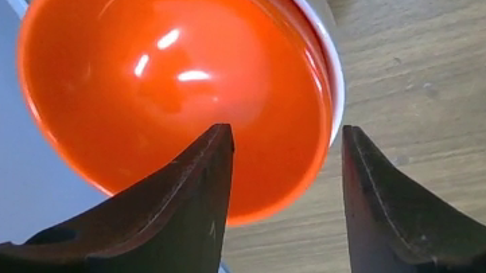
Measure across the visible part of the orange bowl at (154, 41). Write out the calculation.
Physical span ≈ 10.6 cm
Edges: (20, 36), (332, 114)
Apparent span = √((332 - 20)² + (114 - 36)²) = 322 px
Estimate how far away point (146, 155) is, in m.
0.216
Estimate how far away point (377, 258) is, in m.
0.070
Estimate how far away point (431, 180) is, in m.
0.289
